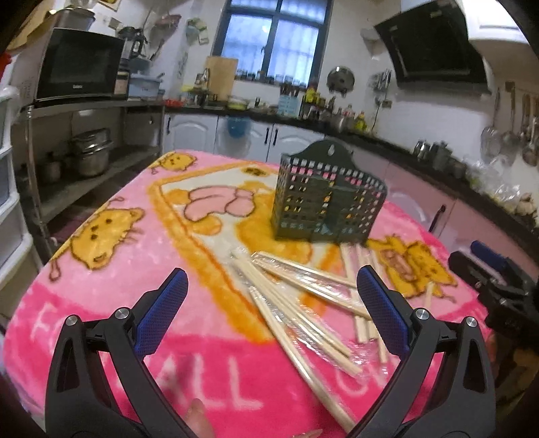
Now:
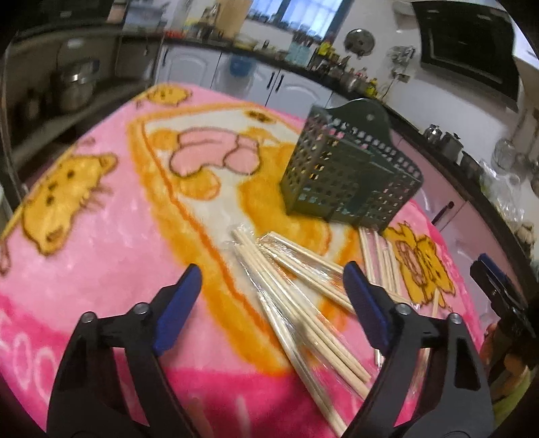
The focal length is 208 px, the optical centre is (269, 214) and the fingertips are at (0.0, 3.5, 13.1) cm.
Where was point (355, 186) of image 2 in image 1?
[324, 208]
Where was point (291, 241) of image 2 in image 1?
[277, 256]
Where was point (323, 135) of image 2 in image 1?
[288, 174]
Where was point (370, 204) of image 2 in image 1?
[343, 221]
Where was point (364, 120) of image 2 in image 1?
[327, 155]
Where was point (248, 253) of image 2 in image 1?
[243, 265]
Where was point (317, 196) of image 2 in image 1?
[295, 222]
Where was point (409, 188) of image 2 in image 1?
[377, 201]
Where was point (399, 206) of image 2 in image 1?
[373, 219]
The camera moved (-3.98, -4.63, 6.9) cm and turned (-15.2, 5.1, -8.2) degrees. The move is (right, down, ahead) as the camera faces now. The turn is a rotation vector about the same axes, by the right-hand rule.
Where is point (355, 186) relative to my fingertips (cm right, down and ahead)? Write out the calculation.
Same point in image 1: (324, 208)
Lens distortion: too large to triangulate
Depth: about 23.1 cm
Right of the camera: about 10.3 cm
Down from the camera: about -3.4 cm
From the fingertips = (right, down, depth) - fingertips = (10.3, -3.4, 23.1) - (0.0, 3.5, 13.1) = (10.3, -6.9, 10.0) cm
Between the fingers? no
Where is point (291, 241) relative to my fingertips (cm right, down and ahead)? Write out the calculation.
Same point in image 1: (277, 256)
Lens distortion: small
With the camera's turn undone = (277, 256) rotated by (15.2, -5.1, 8.2) degrees = (256, 200)
Disparity in y = 200 - 241 = -41 px
Pixels from centre = 200 - 214 = -14 px
Depth = (focal length * move down - pixels from centre * move ahead) / disparity = (208 * (-4.63) - (-14) * 6.9) / (-41) = (-963.04 - (-96.6)) / (-41) = -866.44 / (-41) = 21.1 cm
Right of the camera = (x - centre x) * depth / focal length = (291 - 269) * 21.1 / 208 = 2.2 cm
Down from the camera = (y - centre y) * depth / focal length = (241 - 214) * 21.1 / 208 = 2.7 cm
From the fingertips = (right, down, depth) - fingertips = (2.2, 2.7, 21.1) - (0.0, 3.5, 13.1) = (2.2, -0.8, 8.0) cm
Between the fingers? no
